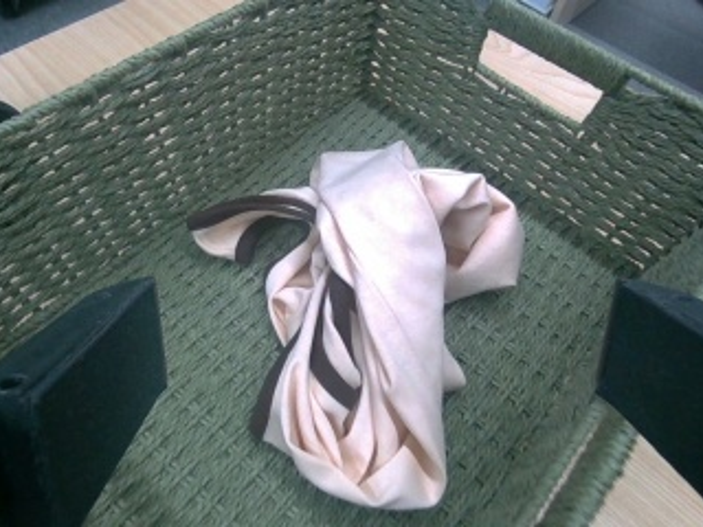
Q1. The point at <508, 77> is less than 290 mm from camera, true? Return a boolean.
A1. false

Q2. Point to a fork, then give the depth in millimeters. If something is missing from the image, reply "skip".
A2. skip

Q3. distance camera the green basket at <205, 121>
Measure in millimeters. No need to be exact. If something is missing from the image, reply "skip".
A3. 276

